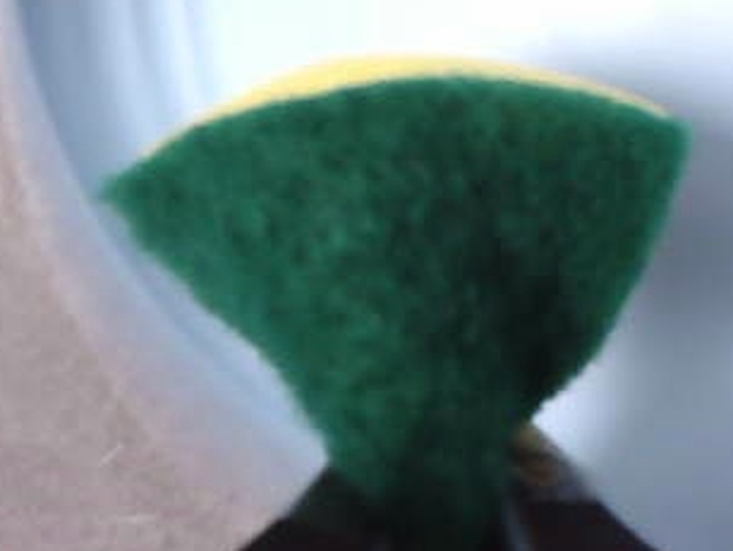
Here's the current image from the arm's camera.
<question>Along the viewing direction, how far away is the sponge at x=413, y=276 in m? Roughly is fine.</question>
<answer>Around 0.10 m</answer>
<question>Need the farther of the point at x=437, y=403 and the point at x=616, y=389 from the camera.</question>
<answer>The point at x=616, y=389</answer>
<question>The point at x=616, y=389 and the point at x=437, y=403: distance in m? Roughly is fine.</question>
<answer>Around 0.13 m</answer>
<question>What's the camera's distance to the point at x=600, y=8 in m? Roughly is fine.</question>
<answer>Around 0.23 m</answer>
